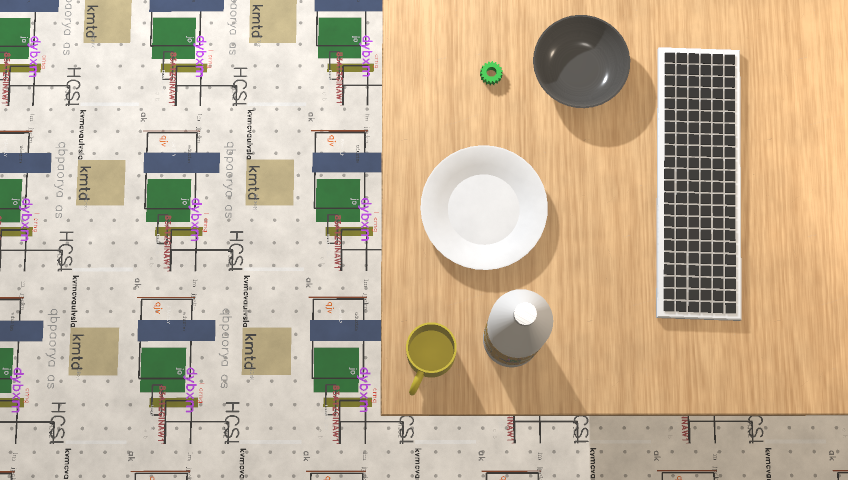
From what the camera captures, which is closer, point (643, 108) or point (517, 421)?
point (643, 108)

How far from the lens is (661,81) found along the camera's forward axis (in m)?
2.199

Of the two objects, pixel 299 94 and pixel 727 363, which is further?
pixel 299 94

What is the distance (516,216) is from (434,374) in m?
0.287

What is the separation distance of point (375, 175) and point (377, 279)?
223mm

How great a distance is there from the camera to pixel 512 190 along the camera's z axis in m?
2.178

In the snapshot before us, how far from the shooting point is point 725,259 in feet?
7.038

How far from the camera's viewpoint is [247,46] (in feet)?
9.810

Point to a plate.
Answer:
[484,207]

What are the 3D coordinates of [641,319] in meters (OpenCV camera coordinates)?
(0.337, 0.123, 2.146)

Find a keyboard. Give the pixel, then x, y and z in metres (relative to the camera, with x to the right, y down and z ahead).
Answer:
(698, 184), at (0.429, -0.087, 2.166)

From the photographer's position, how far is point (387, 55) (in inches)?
87.50

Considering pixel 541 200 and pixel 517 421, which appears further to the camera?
pixel 517 421

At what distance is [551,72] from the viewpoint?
7.249 feet

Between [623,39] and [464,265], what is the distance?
43.8 cm

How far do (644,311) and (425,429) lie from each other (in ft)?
2.697

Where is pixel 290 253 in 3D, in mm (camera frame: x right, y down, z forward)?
(-280, 28, 2909)

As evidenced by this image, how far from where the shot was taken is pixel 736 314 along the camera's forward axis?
6.998ft

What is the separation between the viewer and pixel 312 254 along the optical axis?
290.9 cm
